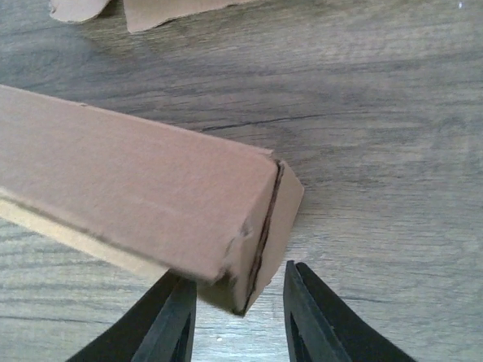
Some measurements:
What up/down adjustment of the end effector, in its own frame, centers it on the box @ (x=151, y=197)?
2.1cm up.

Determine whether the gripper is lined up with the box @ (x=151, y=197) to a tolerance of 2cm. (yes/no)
No.

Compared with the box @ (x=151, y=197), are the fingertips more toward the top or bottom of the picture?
Bottom.

